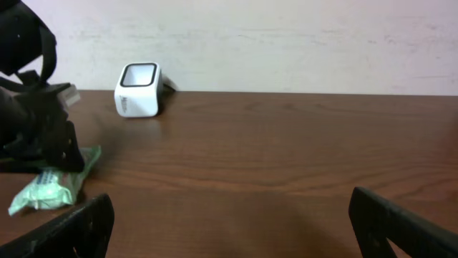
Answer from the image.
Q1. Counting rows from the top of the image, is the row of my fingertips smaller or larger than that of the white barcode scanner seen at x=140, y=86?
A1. larger

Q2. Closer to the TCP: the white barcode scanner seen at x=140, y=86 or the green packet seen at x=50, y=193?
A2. green packet

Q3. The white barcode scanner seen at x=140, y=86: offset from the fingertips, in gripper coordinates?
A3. left: 18.2 cm, then down: 5.0 cm, then forward: 40.0 cm

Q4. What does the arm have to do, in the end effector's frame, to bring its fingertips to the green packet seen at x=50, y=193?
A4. left: 21.9 cm, then down: 12.0 cm, then forward: 15.1 cm

